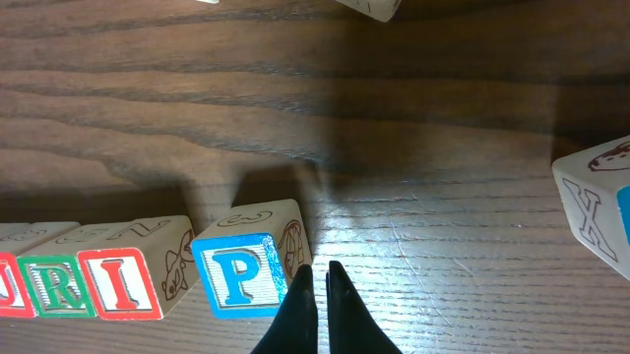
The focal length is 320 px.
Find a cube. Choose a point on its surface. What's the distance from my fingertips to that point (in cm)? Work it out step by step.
Where the fingertips would meet: pixel (311, 292), depth ≈ 9.5 cm
Cube: pixel (250, 250), depth ≈ 10.0 cm
Forward = object depth − fingertip depth = 10.0 − 9.5 = 0.5 cm
Right of the fingertips ≈ -1.9 cm
Down from the fingertips ≈ -1.1 cm
Distance = √(forward² + right² + down²) = √(0.5² + (-1.9)² + (-1.1)²) = 2.3 cm
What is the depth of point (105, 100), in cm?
13.1
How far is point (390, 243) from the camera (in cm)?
12.1
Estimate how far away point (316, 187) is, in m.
0.121
